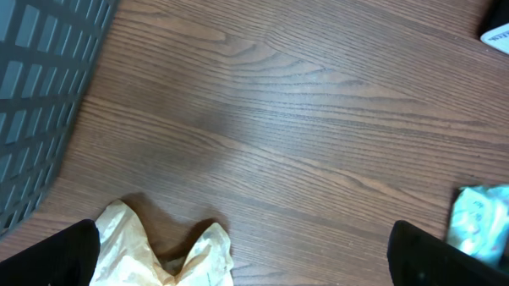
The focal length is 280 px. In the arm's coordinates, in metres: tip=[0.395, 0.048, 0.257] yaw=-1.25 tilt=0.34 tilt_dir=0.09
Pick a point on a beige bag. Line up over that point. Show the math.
Beige bag: at (130, 270)
Going straight down, the gripper lands at: (224, 139)
Gap right in the image ≈ -0.108 m
Gap up in the image ≈ -0.142 m
Image right, in the arm's axes = (cos(yaw), sin(yaw)) = (cos(-1.25), sin(-1.25)) = (0.315, -0.949)
Image up, in the arm's axes = (-sin(yaw), cos(yaw)) = (0.949, 0.315)
Move = gap right × image right + gap up × image up = -0.108 × (0.315, -0.949) + (-0.142) × (0.949, 0.315) = (-0.169, 0.058) m
Target = tip + move = (0.395, 0.048) + (-0.169, 0.058) = (0.226, 0.106) m
Length of the move = √((-0.169)² + 0.058²) = 0.179 m
Already lined up (within 0.02 m)? 0.179 ≥ 0.02, so no
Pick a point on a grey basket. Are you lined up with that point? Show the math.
Grey basket: at (38, 24)
Going straight down, the gripper lands at: (224, 139)
Gap right in the image ≈ -0.128 m
Gap up in the image ≈ 0.099 m
Image right, in the arm's axes = (cos(yaw), sin(yaw)) = (cos(-1.25), sin(-1.25)) = (0.315, -0.949)
Image up, in the arm's axes = (-sin(yaw), cos(yaw)) = (0.949, 0.315)
Move = gap right × image right + gap up × image up = -0.128 × (0.315, -0.949) + 0.099 × (0.949, 0.315) = (0.054, 0.153) m
Target = tip + move = (0.395, 0.048) + (0.054, 0.153) = (0.449, 0.201) m
Length of the move = √(0.054² + 0.153²) = 0.162 m
Lined up (within 0.02 m)? 0.162 ≥ 0.02, so no
